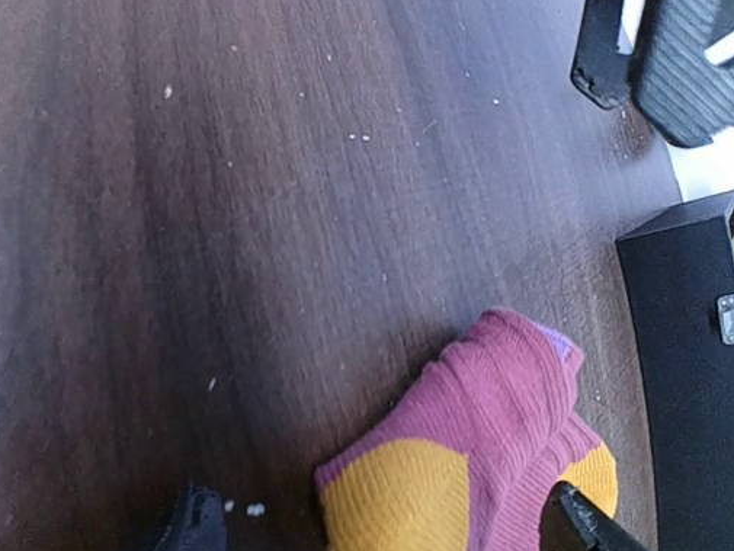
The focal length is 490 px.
Input: What's the z-distance of the surface at <211, 492> from the camera? Tell me briefly.
Output: 9.2 cm.
Input: What's the distance to the surface at <397, 515> from the camera position? Tell me briefly.
Output: That's 9.2 cm.
Input: Range to the surface at <474, 268>? Tell me briefly.
Output: The depth is 17.8 cm.
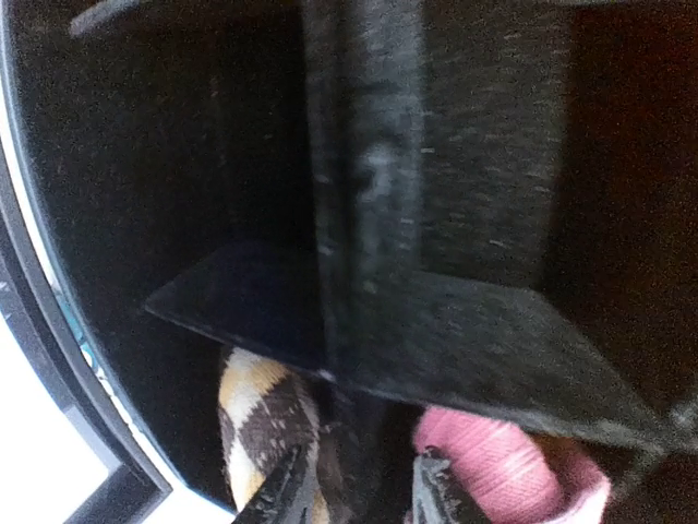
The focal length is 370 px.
Input: What's the z-distance of the surface at <273, 80> from the camera? Tell me briefly.
Output: 10.7 cm.
Input: What's the distance to the surface at <357, 143> from the camera position? Tell me briefly.
Output: That's 6.0 cm.
Input: Range to the surface at <238, 118>? Tell me briefly.
Output: The depth is 11.8 cm.
